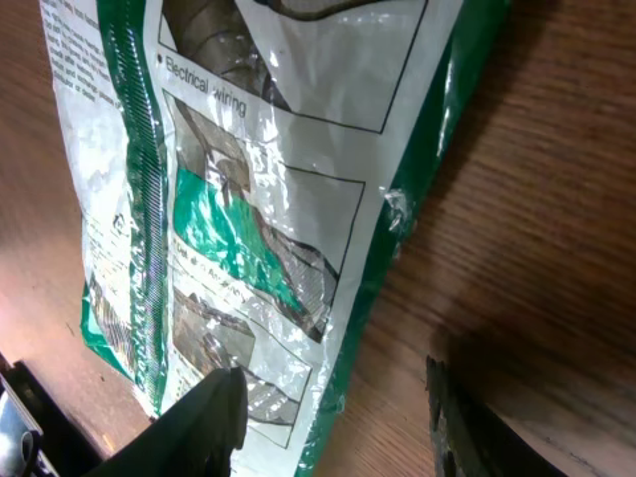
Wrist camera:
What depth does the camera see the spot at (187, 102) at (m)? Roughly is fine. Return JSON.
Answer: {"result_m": 0.09}
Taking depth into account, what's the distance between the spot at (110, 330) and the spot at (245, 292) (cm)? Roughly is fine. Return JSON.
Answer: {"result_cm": 11}
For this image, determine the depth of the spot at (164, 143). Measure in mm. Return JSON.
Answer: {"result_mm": 107}
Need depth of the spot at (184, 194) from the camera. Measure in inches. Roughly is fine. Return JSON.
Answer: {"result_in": 4}
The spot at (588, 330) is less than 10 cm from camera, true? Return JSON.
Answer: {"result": true}
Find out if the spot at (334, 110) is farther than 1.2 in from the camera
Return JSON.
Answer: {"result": true}
